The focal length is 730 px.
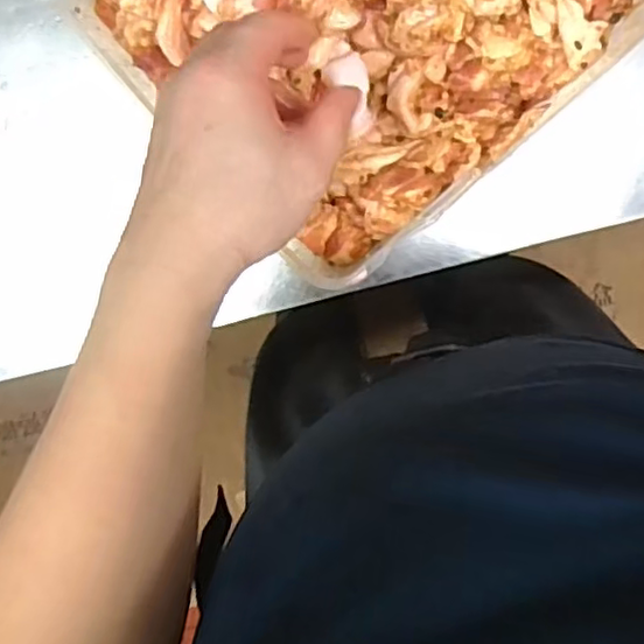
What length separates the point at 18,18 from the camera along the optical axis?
19.29 inches

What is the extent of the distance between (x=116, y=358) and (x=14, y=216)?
0.944 feet

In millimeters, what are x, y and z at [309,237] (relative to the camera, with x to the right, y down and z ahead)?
(-6, -53, 424)

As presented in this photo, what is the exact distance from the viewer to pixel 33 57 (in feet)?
1.639

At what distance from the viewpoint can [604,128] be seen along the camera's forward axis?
0.478m

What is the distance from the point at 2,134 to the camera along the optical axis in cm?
51.8

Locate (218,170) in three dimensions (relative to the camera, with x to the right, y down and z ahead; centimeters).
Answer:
(-4.1, -6.3, 29.2)

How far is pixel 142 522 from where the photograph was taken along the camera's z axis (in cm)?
30.7

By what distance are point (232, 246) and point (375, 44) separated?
0.192m

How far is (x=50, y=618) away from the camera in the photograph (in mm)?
296

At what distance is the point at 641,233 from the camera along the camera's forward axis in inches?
48.69

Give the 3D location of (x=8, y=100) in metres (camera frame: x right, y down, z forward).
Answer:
(-0.218, -0.159, 0.510)

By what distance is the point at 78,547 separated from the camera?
29.9 centimetres

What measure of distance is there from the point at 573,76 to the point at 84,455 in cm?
31.8

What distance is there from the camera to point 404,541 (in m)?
0.258
